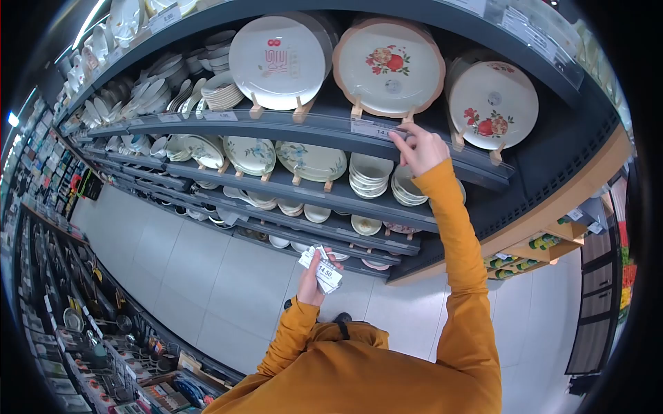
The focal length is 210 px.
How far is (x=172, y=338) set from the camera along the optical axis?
1245 millimetres

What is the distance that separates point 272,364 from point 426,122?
650 millimetres

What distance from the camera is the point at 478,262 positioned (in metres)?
0.29

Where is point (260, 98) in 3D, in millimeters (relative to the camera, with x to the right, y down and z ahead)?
(-130, -251, 410)

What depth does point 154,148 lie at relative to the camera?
756 mm

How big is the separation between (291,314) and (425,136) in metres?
0.41

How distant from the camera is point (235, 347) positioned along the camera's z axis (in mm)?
1309

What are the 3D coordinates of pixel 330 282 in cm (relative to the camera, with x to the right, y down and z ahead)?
(2.2, 14.7, 42.0)

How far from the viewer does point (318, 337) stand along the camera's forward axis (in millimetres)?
518

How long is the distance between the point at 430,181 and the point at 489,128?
23.5 centimetres

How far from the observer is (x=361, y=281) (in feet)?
4.80

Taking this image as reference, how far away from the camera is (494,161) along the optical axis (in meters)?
0.33

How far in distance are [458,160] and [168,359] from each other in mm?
2074

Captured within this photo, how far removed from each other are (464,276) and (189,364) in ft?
5.94

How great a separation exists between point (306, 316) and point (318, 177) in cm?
41.7

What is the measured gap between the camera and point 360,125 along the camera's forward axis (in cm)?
35.1

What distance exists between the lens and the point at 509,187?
0.32 metres

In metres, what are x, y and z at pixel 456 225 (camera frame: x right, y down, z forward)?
(0.215, 0.022, 0.284)
